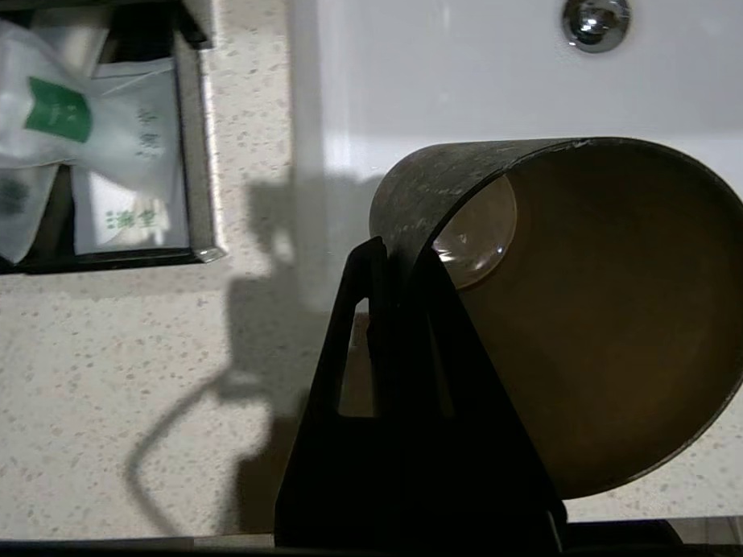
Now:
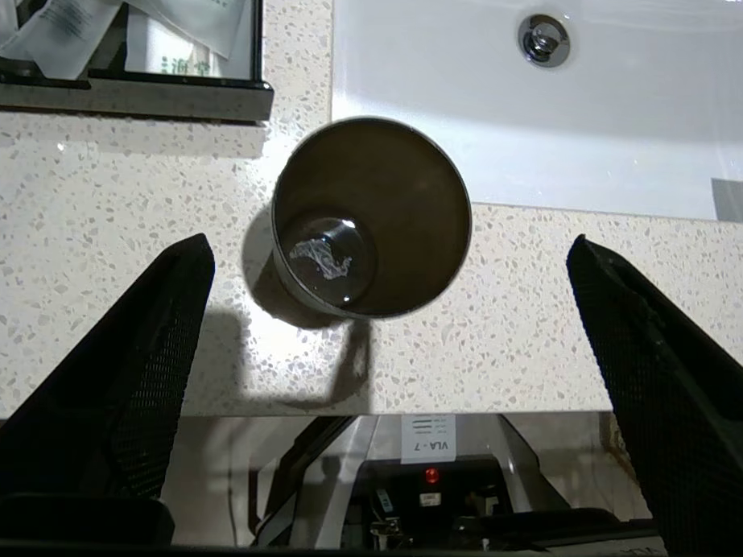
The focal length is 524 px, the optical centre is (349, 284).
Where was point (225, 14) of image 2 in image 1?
[156, 165]
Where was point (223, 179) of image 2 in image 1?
[189, 315]
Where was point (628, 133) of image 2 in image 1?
[703, 126]
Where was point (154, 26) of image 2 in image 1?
[95, 178]
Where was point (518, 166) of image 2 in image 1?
hidden
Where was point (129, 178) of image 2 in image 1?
[101, 323]
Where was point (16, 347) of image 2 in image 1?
[29, 484]
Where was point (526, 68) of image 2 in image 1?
[571, 57]
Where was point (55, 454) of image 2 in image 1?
on the gripper
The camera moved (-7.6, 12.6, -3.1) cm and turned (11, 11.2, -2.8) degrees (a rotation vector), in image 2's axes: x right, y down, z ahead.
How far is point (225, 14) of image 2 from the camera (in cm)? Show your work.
In image 1: (156, 165)
Lens distortion: small
Without the rotation = (156, 165) rotated by (-11, -11.2, 2.8) degrees = (41, 249)
Shift in y = 249 - 14 = 235 px
Pixels from centre = 249 - 284 = -35 px
Depth = (focal length * move down - pixels from centre * move ahead) / shift = (524 * 12.6 - (-35) * (-3.1)) / 235 = (6602.4 - 108.5) / 235 = 6493.9 / 235 = 27.6 cm
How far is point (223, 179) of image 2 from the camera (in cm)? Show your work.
In image 1: (189, 315)
Lens distortion: small
Without the rotation = (189, 315) rotated by (-11, -11.2, 2.8) degrees = (57, 414)
Shift in y = 414 - 179 = 235 px
Pixels from centre = 414 - 284 = 130 px
Depth = (focal length * move down - pixels from centre * move ahead) / shift = (524 * 12.6 - 130 * (-3.1)) / 235 = (6602.4 - (-403)) / 235 = 7005.4 / 235 = 29.8 cm
